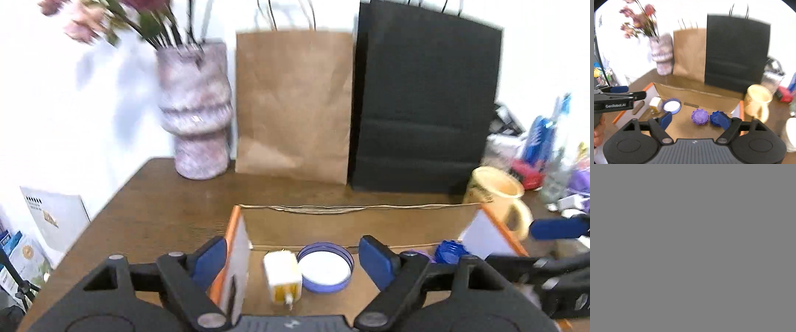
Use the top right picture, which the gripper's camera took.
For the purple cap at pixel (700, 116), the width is 5.5 cm.
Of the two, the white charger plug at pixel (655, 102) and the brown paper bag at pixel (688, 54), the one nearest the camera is the white charger plug.
